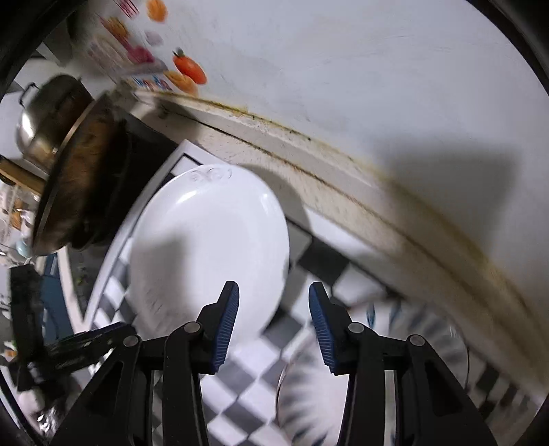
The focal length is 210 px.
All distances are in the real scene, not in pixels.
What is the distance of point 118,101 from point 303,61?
0.822 metres

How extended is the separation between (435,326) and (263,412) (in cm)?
17.5

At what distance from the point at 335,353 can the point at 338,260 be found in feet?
0.439

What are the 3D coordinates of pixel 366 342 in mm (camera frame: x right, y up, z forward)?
(33, -40, 64)

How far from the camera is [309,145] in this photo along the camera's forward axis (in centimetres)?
19.3

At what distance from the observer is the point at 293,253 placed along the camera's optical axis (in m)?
0.201

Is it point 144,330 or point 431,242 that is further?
point 144,330

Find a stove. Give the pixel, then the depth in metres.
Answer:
[145, 150], 0.330 metres

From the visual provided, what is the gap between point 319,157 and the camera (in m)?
0.189

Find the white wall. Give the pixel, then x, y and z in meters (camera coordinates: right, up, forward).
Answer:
(360,85), at (0.055, 0.093, 0.101)

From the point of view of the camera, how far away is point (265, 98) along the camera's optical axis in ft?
0.584

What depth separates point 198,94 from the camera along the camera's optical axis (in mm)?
249

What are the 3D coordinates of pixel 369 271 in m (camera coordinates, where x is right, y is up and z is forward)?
(0.090, -0.036, 0.183)

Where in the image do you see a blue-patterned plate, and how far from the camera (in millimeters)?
(324, 394), 138 millimeters

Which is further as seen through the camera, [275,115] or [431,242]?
[275,115]

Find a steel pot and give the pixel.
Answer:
(44, 113)

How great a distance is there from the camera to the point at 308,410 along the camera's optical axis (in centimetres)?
13.6

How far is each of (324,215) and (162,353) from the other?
18.6 cm

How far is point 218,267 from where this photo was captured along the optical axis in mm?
193

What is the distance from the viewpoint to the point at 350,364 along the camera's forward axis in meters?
0.060

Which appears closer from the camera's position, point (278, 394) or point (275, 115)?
point (278, 394)
